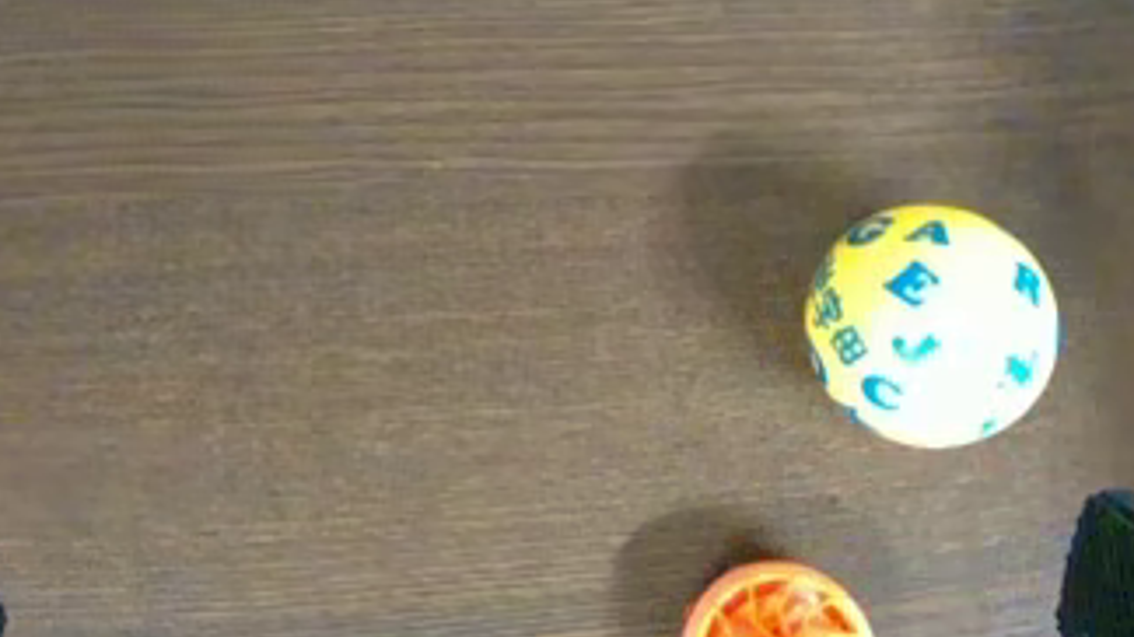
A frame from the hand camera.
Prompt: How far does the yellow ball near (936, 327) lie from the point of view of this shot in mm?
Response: 290 millimeters

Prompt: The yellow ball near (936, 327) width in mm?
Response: 64 millimeters

